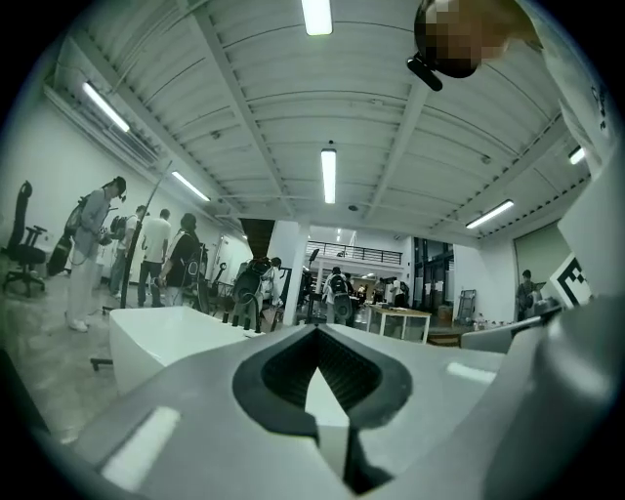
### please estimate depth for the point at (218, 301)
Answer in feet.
10.4

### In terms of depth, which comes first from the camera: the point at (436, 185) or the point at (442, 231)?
point at (436, 185)

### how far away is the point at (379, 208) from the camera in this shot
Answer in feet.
10.2

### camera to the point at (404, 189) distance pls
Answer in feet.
7.6

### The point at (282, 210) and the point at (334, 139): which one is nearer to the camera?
point at (334, 139)

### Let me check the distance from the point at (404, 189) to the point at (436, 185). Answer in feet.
1.8

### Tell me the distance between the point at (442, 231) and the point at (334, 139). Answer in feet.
12.2

